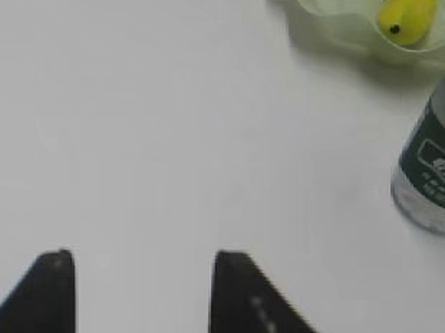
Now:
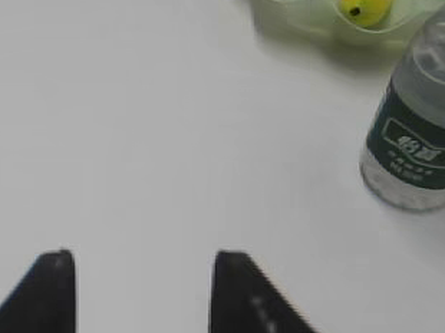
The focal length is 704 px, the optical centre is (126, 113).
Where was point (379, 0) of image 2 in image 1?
[419, 20]
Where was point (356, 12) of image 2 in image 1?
[396, 30]
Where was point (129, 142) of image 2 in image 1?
[158, 147]
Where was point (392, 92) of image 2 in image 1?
[430, 113]
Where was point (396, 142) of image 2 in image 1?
[431, 164]
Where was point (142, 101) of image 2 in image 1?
[173, 107]
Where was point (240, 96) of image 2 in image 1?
[272, 108]
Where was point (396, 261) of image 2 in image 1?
[424, 285]
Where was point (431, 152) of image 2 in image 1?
out of view
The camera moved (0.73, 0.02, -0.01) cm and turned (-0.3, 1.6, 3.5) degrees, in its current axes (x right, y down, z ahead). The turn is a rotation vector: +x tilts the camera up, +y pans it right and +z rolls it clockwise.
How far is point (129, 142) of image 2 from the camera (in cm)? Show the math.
Same point in image 1: (158, 147)
Lens distortion: small
Without the rotation = (158, 147) rotated by (0.3, -1.6, -3.5) degrees = (140, 142)
Shift in x = 140 - 129 = 11 px
Pixels from centre = 140 - 126 = 14 px
Depth = (focal length * move right - pixels from centre * move ahead) / shift = (704 * 0.73 - 14 * (-0.01)) / 11 = (513.92 - (-0.14)) / 11 = 514.06 / 11 = 46.7 cm
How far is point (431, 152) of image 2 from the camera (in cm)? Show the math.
Same point in image 1: out of view, so can't triangulate
Estimated depth: about 38.6 cm
